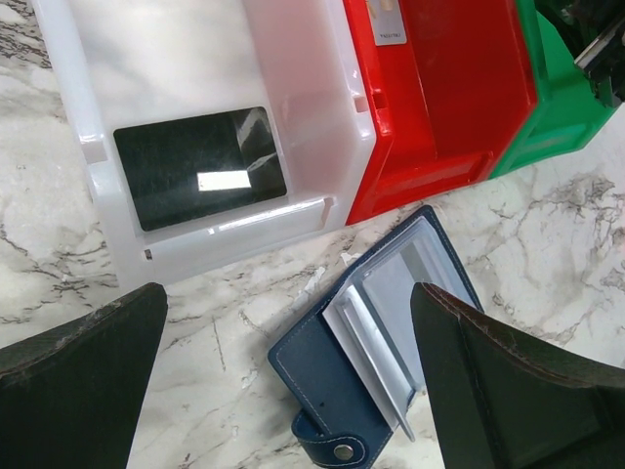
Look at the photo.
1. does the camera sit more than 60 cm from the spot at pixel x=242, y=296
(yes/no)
no
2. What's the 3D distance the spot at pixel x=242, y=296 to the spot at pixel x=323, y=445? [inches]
Roughly 4 in.
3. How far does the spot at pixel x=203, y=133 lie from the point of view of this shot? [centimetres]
It's 23 cm away.
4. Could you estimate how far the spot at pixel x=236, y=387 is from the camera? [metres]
0.24 m from the camera.
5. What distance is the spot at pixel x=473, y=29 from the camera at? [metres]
I'd estimate 0.26 m.
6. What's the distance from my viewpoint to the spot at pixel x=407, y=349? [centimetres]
Depth: 28 cm.
